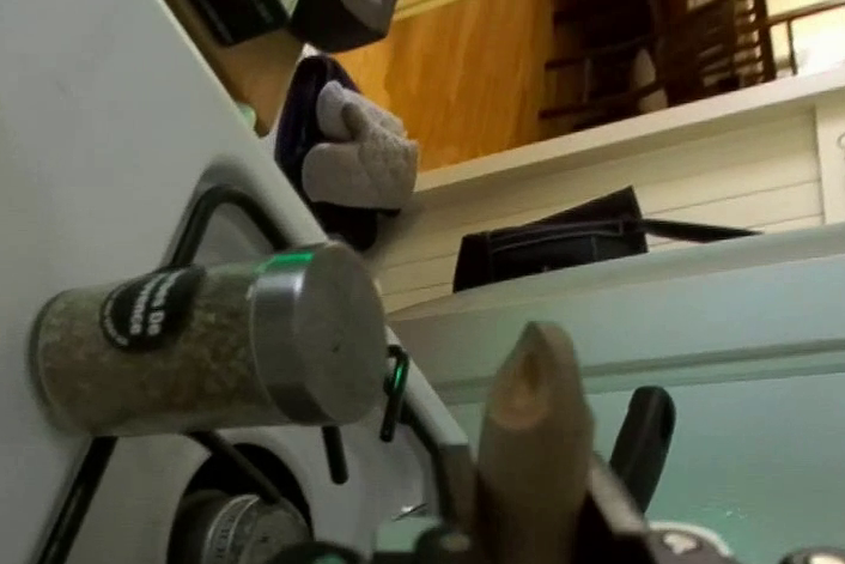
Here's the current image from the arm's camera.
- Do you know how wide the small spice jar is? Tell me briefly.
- Roughly 4.1 cm.
